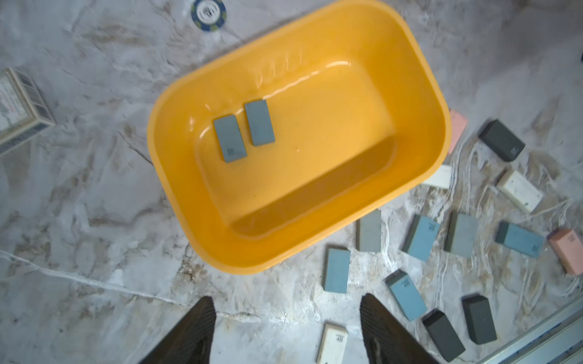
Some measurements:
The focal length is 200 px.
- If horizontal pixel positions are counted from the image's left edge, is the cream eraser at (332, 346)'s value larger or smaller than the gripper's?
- larger
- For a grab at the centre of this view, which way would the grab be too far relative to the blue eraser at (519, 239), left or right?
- left
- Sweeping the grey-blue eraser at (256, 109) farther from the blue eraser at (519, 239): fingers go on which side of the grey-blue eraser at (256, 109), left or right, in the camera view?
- right
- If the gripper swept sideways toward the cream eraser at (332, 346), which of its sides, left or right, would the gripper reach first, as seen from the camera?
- left
